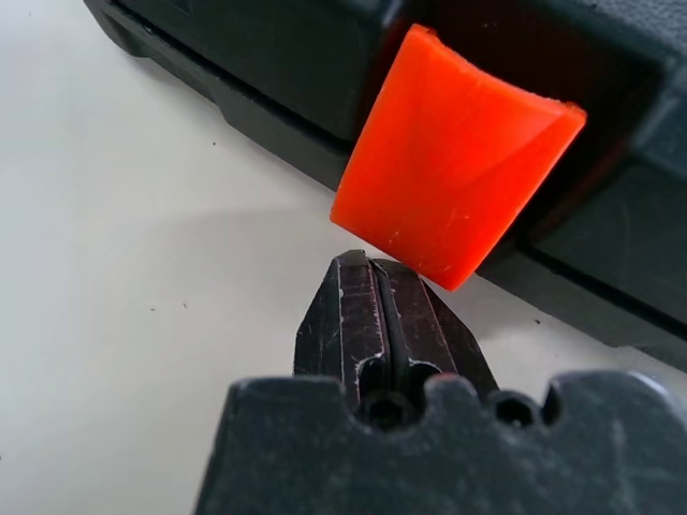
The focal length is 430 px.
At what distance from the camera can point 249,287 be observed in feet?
0.35

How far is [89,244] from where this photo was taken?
11.1 centimetres

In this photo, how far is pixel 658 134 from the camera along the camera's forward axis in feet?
0.19

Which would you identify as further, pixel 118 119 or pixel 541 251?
pixel 118 119

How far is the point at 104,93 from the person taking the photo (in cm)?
12.6

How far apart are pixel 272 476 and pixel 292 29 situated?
2.46 inches

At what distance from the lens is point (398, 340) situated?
2.63 inches

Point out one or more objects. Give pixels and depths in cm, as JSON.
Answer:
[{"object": "latch", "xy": [456, 161], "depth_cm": 6.1}]

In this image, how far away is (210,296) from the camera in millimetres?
107

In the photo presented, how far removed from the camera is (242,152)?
0.12 meters

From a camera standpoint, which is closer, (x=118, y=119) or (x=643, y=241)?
(x=643, y=241)

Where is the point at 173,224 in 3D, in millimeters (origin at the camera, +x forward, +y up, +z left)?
(113, 9, 44)

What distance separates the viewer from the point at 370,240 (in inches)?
2.93

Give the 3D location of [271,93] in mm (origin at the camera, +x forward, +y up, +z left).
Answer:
(81, 31, 13)

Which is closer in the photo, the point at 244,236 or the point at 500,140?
the point at 500,140
